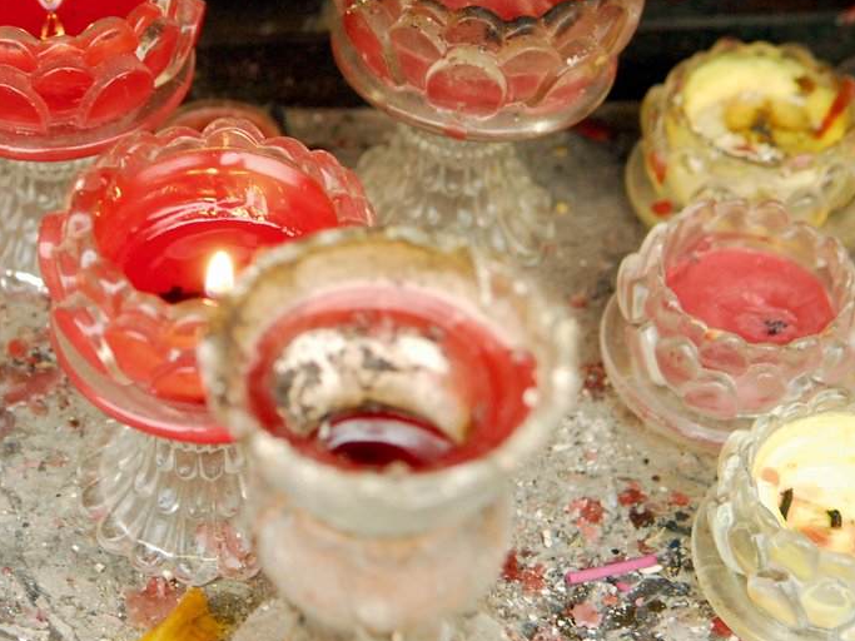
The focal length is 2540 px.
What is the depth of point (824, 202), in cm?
62.7
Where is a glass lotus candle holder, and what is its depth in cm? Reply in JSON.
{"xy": [165, 317], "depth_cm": 50.3}
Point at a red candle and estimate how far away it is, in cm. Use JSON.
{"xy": [204, 218], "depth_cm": 54.5}
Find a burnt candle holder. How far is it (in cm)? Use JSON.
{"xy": [382, 476], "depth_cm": 44.0}
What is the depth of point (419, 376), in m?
0.477
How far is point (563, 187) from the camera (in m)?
0.664
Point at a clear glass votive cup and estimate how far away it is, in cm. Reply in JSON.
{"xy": [720, 347], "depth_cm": 57.4}
